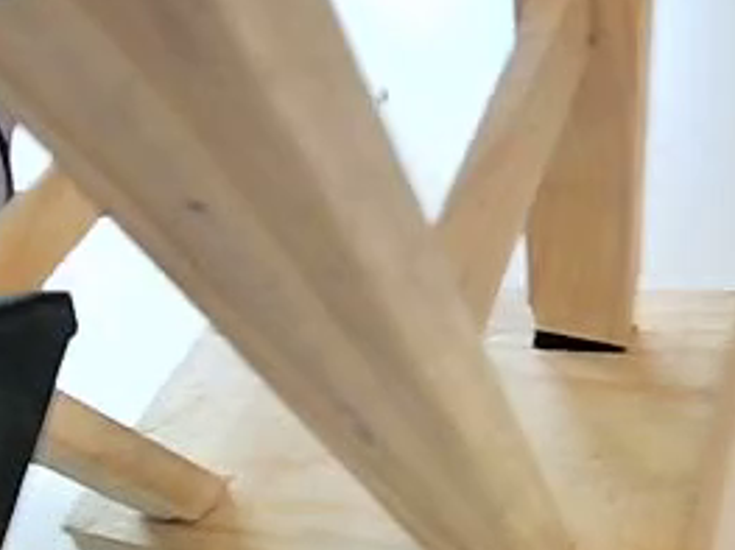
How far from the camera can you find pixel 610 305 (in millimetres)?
249

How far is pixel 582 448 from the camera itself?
248 mm

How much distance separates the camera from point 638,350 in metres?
0.266

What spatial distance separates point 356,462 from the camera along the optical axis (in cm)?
17.2

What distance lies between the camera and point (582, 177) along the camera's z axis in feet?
0.718

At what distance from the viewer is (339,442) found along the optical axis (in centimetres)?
16.6

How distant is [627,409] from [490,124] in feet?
0.396

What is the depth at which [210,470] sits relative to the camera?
0.306 meters

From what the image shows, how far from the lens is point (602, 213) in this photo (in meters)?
0.225

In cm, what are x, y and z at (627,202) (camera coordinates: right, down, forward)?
(6.8, -1.9, 22.0)

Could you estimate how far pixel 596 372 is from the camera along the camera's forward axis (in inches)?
10.48

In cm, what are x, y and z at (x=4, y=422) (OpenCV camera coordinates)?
(-3.6, 1.5, 8.6)

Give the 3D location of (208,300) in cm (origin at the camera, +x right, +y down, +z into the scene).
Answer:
(-2.5, 0.4, 13.3)
